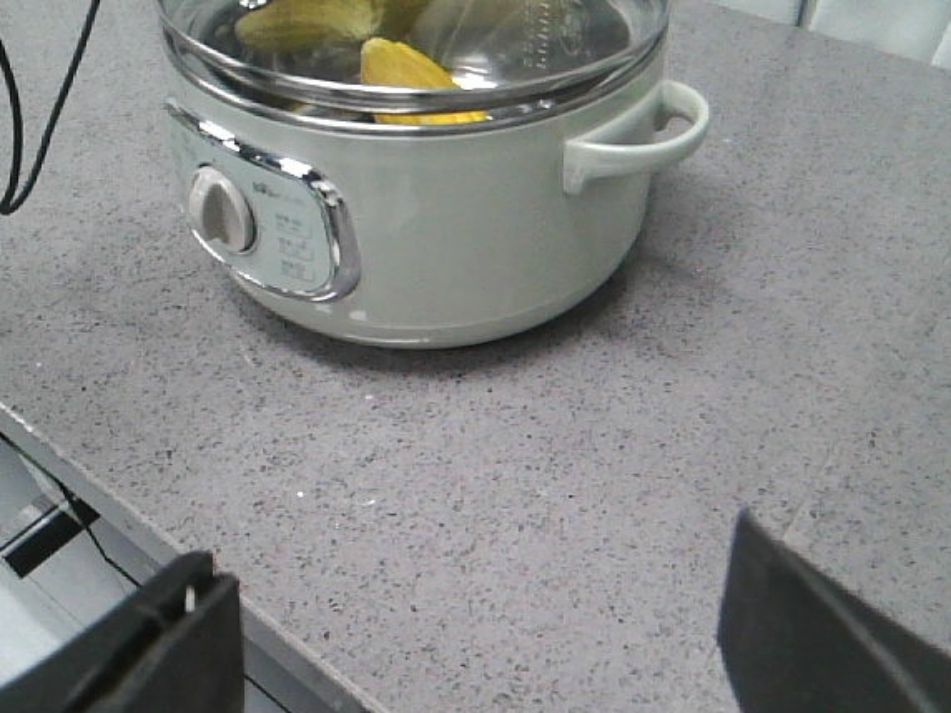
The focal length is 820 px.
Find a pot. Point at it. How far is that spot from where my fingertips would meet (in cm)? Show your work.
Where the fingertips would meet: at (481, 604), depth ≈ 11.7 cm
Pot: at (416, 233), depth ≈ 34.4 cm
Ahead = object depth − fingertip depth = 34.4 − 11.7 = 22.7 cm
Right of the fingertips ≈ -2.2 cm
Down from the fingertips ≈ -9.3 cm
Total distance = √(ahead² + right² + down²) = √(22.7² + (-2.2)² + (-9.3)²) = 24.6 cm
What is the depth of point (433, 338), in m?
0.388
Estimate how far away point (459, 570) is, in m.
0.335
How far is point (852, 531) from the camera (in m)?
0.348
